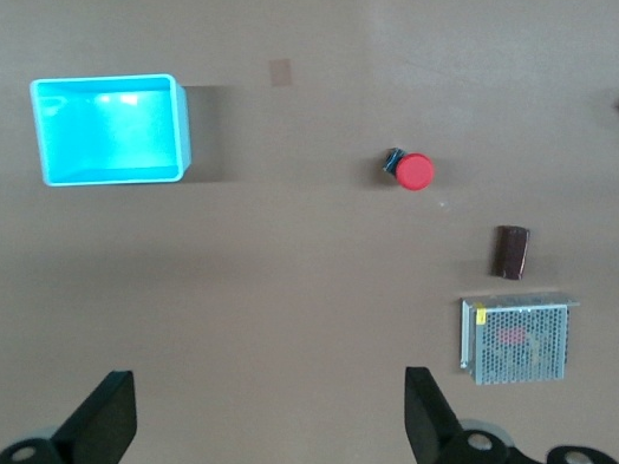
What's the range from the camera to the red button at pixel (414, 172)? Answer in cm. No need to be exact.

The camera is 47 cm from the red button at pixel (414, 172).

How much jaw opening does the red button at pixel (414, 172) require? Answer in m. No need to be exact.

0.04 m wide.

